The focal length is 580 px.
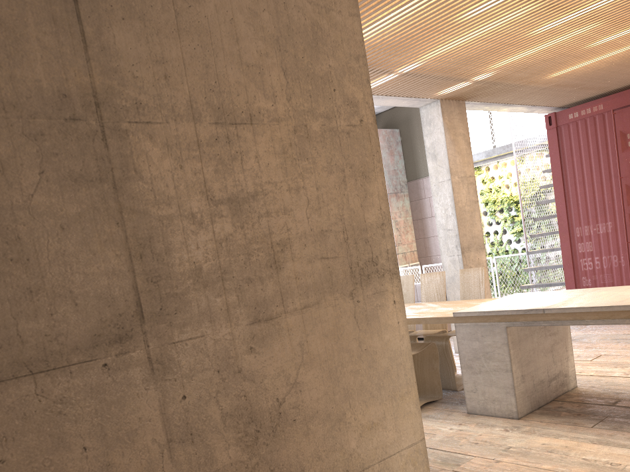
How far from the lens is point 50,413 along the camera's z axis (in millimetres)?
2182

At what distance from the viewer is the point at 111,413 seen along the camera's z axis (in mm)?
2326

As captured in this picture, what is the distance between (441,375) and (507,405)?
1.29m

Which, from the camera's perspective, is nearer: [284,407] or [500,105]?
[284,407]

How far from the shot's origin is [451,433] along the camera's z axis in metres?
4.53

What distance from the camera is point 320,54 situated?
3338 mm

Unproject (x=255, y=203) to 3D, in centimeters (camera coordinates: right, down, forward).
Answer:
(-29, -16, 293)

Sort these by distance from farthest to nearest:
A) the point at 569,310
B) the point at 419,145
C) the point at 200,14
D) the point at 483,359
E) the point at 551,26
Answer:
the point at 419,145
the point at 551,26
the point at 483,359
the point at 569,310
the point at 200,14

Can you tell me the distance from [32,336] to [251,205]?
1.17 meters

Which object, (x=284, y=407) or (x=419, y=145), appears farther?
(x=419, y=145)

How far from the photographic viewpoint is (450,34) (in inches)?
208

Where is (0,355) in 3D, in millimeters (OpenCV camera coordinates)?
(-1156, 438, 2114)

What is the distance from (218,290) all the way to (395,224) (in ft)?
42.3

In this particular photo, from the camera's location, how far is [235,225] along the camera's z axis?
2835 millimetres

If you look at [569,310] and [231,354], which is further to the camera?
[569,310]

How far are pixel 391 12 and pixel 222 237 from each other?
2632 millimetres

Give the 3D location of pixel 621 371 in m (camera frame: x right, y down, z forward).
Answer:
(2.97, 1.30, 5.48)

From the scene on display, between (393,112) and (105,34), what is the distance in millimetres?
13924

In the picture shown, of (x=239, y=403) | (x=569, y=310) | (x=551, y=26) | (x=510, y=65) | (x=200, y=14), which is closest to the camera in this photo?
(x=239, y=403)

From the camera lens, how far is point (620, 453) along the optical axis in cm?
360

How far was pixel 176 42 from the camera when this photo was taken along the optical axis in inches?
110

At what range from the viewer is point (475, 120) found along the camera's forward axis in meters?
13.2

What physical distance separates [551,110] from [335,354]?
7.94m
